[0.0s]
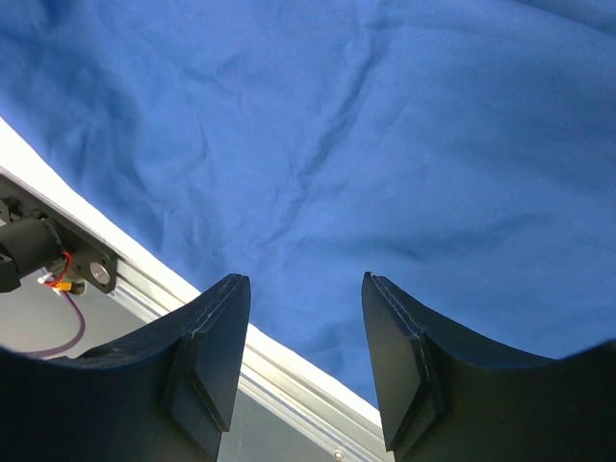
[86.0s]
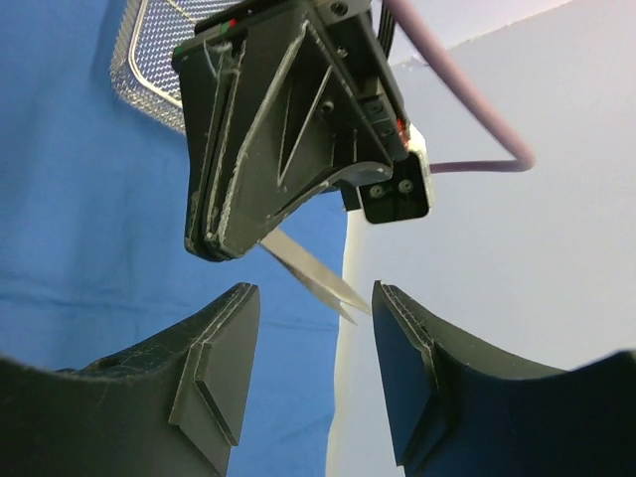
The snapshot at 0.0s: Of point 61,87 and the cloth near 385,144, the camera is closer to the cloth near 385,144.
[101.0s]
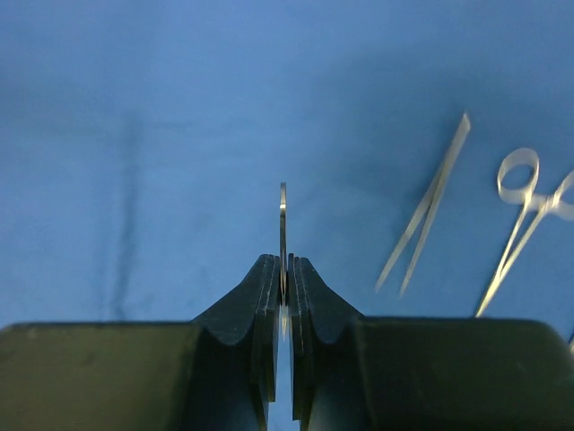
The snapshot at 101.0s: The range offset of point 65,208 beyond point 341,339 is 219 mm.
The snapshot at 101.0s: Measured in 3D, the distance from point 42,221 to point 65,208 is 24 mm.
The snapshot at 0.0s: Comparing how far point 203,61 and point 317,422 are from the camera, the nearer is point 203,61.
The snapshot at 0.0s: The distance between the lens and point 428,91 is 213 mm.
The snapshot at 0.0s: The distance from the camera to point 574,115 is 189 mm.
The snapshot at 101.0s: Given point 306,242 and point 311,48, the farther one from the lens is point 306,242.
